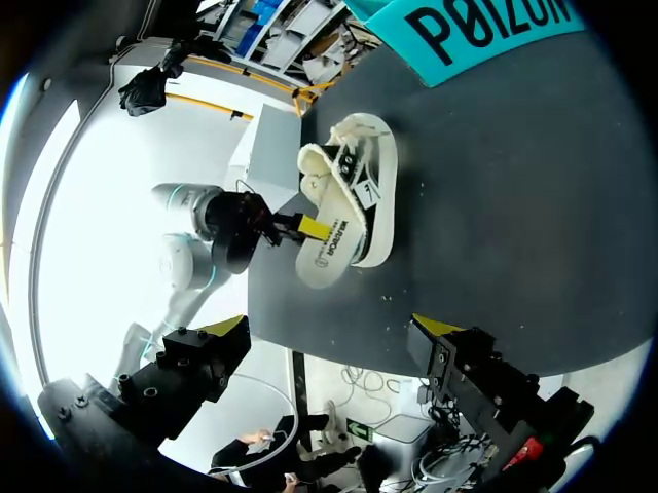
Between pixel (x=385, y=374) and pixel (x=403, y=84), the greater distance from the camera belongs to pixel (x=385, y=374).
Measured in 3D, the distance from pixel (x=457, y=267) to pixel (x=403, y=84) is 32.7 centimetres.
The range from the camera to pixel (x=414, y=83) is 27.9 centimetres.
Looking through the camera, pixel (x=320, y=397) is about 144.6 centimetres away.
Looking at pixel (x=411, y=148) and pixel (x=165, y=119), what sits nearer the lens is pixel (x=411, y=148).
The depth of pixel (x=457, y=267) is 21.4 centimetres.
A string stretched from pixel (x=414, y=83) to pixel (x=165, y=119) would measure 212.4 centimetres.
